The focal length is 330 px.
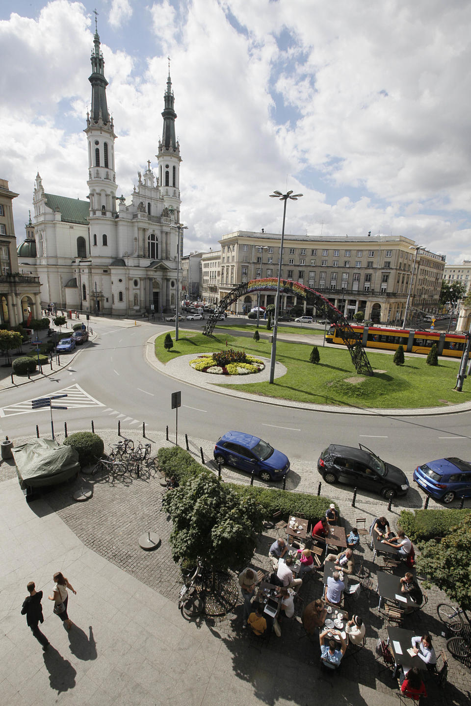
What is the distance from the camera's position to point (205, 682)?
20.5 ft

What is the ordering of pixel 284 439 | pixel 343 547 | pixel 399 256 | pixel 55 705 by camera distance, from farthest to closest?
pixel 399 256 → pixel 284 439 → pixel 343 547 → pixel 55 705

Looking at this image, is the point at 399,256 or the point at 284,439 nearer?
the point at 284,439

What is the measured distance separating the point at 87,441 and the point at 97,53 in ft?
265

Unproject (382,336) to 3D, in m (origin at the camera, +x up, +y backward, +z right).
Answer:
(2.20, -43.97, 19.75)

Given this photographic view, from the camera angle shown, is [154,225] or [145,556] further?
[154,225]

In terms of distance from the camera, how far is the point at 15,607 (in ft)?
25.0

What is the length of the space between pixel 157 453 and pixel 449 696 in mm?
11094

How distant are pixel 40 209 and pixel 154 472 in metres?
84.1

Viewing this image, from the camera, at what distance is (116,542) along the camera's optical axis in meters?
9.65

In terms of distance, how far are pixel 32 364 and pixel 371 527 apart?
27.4m

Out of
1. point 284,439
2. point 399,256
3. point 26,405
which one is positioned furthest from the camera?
point 399,256

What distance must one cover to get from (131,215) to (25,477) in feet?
226

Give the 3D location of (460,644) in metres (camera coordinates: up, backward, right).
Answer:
(-6.30, -7.09, 4.87)

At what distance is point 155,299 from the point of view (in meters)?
74.7

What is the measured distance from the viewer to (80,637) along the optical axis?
7.01m

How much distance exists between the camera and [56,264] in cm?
7469

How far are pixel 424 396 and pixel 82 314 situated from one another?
67.6 metres

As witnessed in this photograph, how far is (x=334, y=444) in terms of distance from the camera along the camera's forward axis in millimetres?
14289

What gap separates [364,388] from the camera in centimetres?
2402

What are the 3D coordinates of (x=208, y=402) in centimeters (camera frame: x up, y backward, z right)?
(-330, -2195, -179)

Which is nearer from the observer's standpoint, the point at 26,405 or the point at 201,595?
the point at 201,595

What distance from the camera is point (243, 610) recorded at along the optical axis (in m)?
7.88
